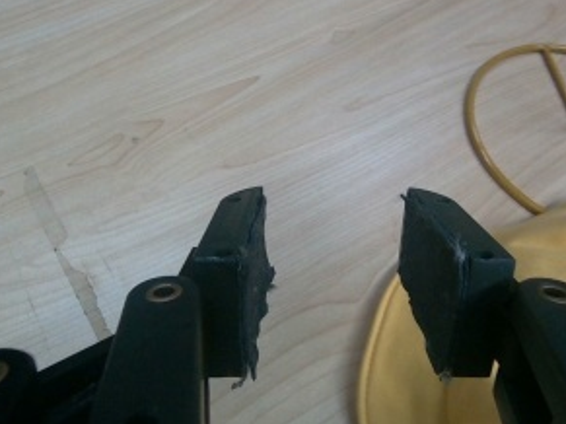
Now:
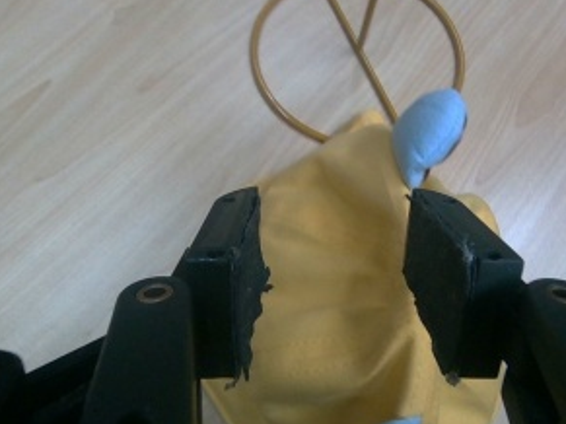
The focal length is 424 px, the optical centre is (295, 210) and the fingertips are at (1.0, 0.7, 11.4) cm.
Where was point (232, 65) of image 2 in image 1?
[444, 110]
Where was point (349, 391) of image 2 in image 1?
out of view
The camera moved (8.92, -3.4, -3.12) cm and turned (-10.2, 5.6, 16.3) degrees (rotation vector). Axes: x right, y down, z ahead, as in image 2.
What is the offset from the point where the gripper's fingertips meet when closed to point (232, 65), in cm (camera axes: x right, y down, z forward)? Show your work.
Same point in image 1: (444, 110)
Lens distortion: small
With the camera's turn undone = (444, 110) rotated by (10.2, -5.6, -16.3) degrees = (362, -4)
Disparity in x = 362 - 232 = 130 px
Pixels from centre = 362 - 295 = 67 px
Depth = (focal length · move right - pixels from centre · move ahead) / disparity = (424 · 8.92 - 67 · (-3.12)) / 130 = (3782.08 - (-209.04)) / 130 = 3991.12 / 130 = 30.7 cm
Right of the camera = (x - centre x) · depth / focal length = (232 - 295) · 30.7 / 424 = -4.6 cm
Down from the camera = (y - centre y) · depth / focal length = (65 - 210) · 30.7 / 424 = -10.5 cm
From the fingertips = (right, down, depth) - fingertips = (-4.6, -10.5, 30.7) - (1.0, 0.7, 11.4) = (-5.6, -11.2, 19.3) cm
Between the fingers? no
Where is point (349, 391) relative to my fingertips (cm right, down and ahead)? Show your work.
Same point in image 1: out of view, so can't triangulate
Estimated depth ≈ 14.3 cm
Right of the camera = (x - centre x) · depth / focal length = (349 - 295) · 14.3 / 424 = 1.8 cm
Down from the camera = (y - centre y) · depth / focal length = (391 - 210) · 14.3 / 424 = 6.1 cm
From the fingertips = (right, down, depth) - fingertips = (1.8, 6.1, 14.3) - (1.0, 0.7, 11.4) = (0.8, 5.4, 2.9) cm
Between the fingers? no
